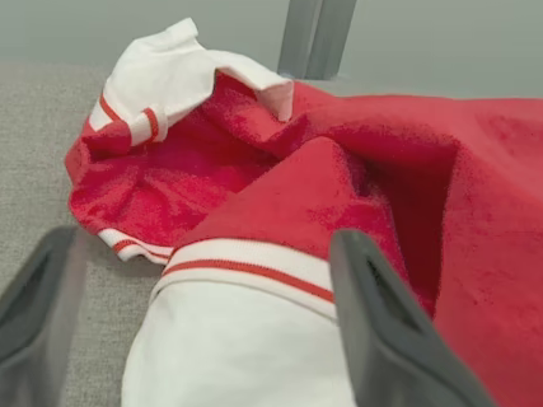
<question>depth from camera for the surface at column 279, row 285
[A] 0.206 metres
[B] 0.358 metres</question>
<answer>A</answer>
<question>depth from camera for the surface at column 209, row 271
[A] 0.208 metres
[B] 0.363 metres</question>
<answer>A</answer>
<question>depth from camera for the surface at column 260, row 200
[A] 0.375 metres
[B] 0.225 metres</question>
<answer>B</answer>
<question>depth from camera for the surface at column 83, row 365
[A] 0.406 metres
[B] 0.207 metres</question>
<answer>B</answer>
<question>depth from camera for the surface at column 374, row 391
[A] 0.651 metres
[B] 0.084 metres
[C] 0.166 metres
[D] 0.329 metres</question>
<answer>B</answer>
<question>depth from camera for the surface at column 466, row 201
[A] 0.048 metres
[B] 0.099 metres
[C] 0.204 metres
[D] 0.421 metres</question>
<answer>C</answer>
